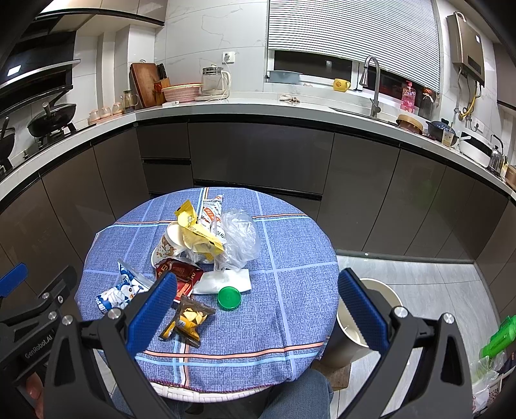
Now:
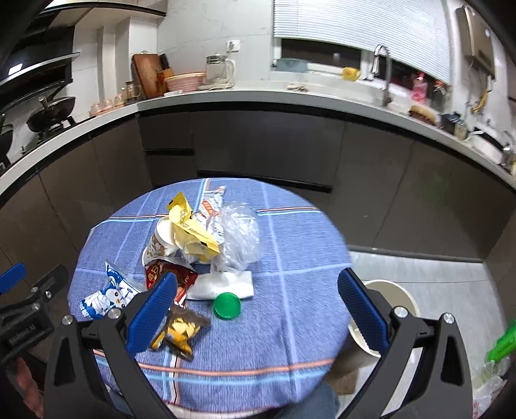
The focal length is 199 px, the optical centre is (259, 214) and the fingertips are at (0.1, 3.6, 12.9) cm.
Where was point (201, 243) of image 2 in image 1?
[209, 243]
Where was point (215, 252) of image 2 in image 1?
[220, 250]
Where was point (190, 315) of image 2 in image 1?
[197, 306]
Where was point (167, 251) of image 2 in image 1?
[176, 251]
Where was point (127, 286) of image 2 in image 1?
[138, 284]
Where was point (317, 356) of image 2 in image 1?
[308, 340]
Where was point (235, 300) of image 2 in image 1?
[236, 293]
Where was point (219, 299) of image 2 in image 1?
[221, 292]
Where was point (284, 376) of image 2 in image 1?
[280, 356]
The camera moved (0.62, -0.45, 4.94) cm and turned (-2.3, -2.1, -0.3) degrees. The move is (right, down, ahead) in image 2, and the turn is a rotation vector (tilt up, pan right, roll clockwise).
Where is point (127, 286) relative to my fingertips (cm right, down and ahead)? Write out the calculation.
Same point in image 1: (138, 284)
Lens distortion: too large to triangulate
Estimated depth ≈ 22.7 cm
Right of the camera ≈ -19.1 cm
Down from the camera ≈ 10.5 cm
Offset = (right, down, depth) - fingertips = (-19.1, 10.5, 22.7) - (0.1, 3.6, 12.9) = (-19.2, 6.9, 9.8) cm
Is that point where the fingertips would close? no
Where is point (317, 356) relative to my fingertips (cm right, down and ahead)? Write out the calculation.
Same point in image 1: (308, 340)
Lens distortion: too large to triangulate
Estimated depth ≈ 19.0 cm
Right of the camera ≈ 7.2 cm
Down from the camera ≈ 17.6 cm
Offset = (right, down, depth) - fingertips = (7.2, 17.6, 19.0) - (0.1, 3.6, 12.9) = (7.1, 14.0, 6.1) cm
Is that point where the fingertips would close? no
